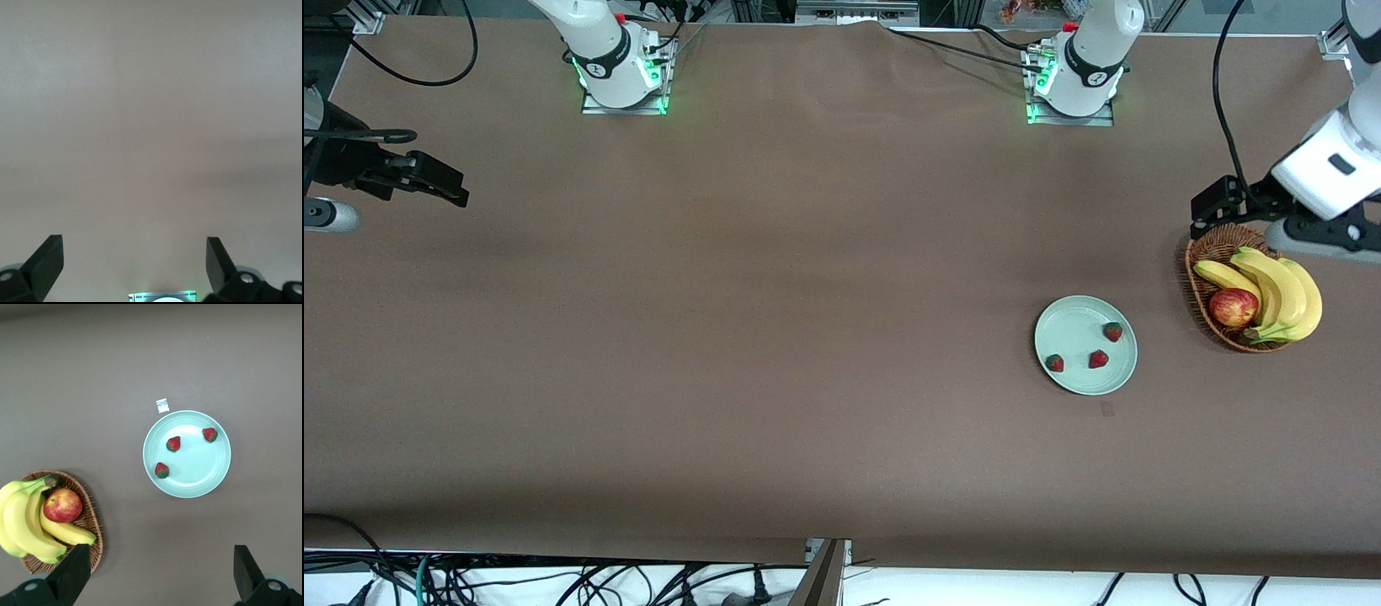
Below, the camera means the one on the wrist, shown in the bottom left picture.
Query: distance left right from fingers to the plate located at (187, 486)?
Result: Right by 3.1 centimetres
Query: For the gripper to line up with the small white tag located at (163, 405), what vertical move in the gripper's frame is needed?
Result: Up by 14.7 centimetres
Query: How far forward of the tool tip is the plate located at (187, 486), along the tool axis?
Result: 40.0 centimetres
